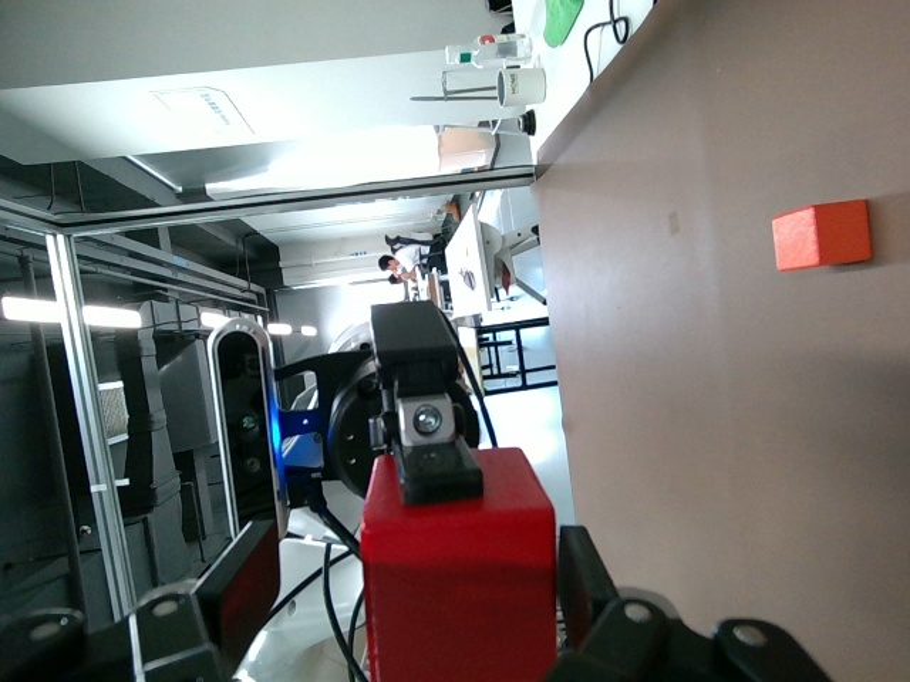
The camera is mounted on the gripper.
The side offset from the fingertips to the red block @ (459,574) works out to 1.1 centimetres to the right.
